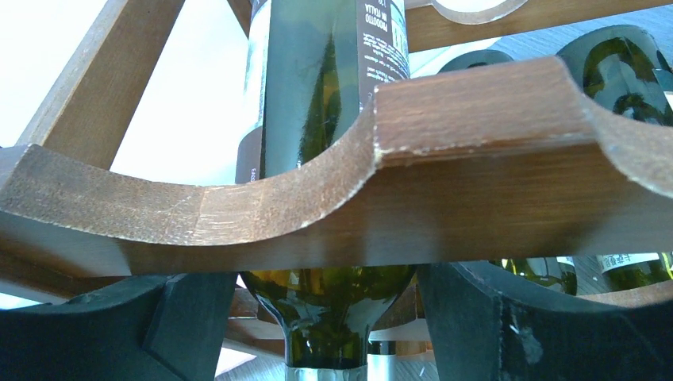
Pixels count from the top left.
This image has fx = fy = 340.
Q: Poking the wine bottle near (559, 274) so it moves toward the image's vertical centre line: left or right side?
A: right
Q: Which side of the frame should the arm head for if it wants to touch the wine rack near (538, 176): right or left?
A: right
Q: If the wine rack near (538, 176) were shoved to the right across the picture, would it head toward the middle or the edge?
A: the edge
